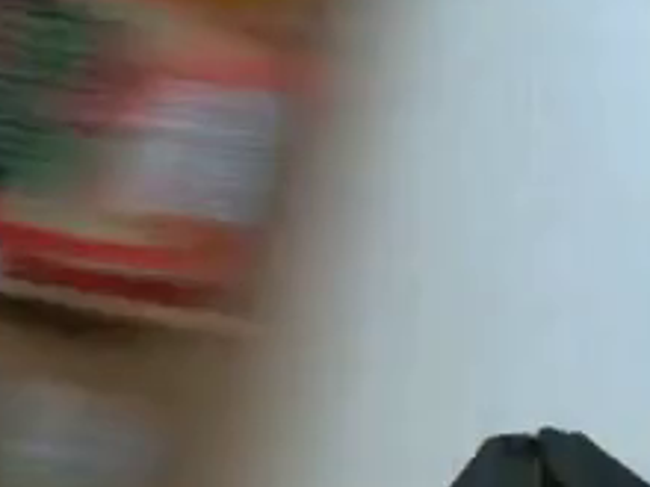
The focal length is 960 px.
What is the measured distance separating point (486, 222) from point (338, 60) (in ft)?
0.229

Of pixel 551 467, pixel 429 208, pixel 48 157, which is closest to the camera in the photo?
pixel 551 467

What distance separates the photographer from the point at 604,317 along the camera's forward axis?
25.3 cm

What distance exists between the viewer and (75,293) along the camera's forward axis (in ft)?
0.758

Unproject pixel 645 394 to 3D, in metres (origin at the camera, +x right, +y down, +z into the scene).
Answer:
(0.085, 0.040, 0.243)

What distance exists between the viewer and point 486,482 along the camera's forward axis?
8.8 centimetres

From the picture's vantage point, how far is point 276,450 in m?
0.266

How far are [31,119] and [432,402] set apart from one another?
12.4cm

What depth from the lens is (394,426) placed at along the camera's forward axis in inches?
10.26

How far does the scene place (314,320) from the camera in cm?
27.5

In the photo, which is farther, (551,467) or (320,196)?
(320,196)

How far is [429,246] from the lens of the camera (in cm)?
27.2

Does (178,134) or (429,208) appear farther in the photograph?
(429,208)

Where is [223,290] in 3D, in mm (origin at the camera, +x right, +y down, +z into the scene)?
(-24, 12, 233)

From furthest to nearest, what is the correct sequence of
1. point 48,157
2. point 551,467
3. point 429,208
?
point 429,208, point 48,157, point 551,467

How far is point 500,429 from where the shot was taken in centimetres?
25.3

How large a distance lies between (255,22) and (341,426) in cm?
10.9

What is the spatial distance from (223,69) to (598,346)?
12.0 cm

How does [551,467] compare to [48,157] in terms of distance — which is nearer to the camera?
[551,467]

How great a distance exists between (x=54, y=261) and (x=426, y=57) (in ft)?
0.413

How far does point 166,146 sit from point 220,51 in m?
0.026

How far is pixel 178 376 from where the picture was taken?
24.0cm

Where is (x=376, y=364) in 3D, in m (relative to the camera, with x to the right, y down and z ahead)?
(0.015, 0.034, 0.267)
